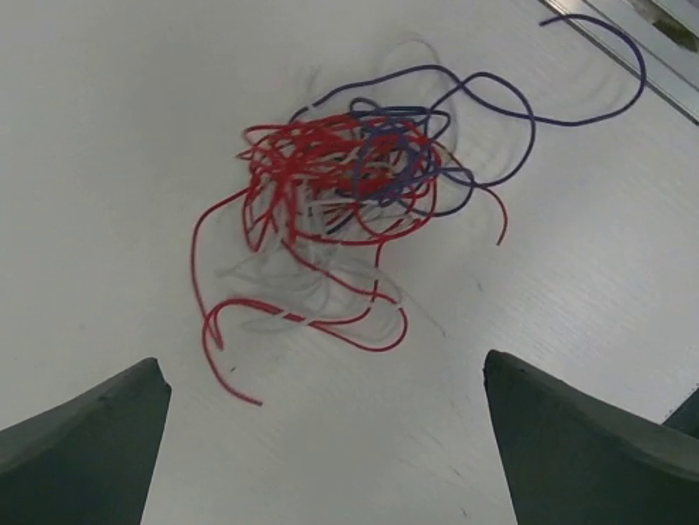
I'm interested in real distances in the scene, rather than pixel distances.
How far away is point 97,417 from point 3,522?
0.030 metres

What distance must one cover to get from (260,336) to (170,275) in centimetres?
5.4

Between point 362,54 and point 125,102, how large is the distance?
115mm

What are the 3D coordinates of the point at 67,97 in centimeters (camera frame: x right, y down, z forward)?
(-13.7, -8.0, 26.8)

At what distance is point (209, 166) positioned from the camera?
266 mm

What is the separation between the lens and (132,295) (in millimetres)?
279

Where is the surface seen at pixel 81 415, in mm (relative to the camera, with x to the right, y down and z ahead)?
(-49, 28, 98)

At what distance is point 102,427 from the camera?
0.103 meters

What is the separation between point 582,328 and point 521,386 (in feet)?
0.508

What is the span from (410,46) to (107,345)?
21.0cm

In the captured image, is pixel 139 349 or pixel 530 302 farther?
pixel 139 349

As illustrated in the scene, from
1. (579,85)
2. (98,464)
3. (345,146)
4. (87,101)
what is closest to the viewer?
(98,464)

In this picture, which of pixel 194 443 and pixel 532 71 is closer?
pixel 532 71

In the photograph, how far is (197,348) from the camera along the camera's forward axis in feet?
0.915

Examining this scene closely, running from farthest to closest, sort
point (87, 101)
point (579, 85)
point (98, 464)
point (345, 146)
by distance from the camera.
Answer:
1. point (87, 101)
2. point (579, 85)
3. point (345, 146)
4. point (98, 464)

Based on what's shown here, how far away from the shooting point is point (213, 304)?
0.275 meters

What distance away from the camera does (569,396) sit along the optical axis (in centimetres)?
10.7

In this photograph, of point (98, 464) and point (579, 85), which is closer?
point (98, 464)

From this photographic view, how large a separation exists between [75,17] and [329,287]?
6.89 inches

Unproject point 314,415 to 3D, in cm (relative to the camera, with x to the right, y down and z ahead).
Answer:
(-1.8, 7.8, 27.8)

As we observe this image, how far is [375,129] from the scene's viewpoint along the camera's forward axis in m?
0.225

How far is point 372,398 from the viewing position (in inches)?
10.79

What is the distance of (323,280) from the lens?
0.880ft
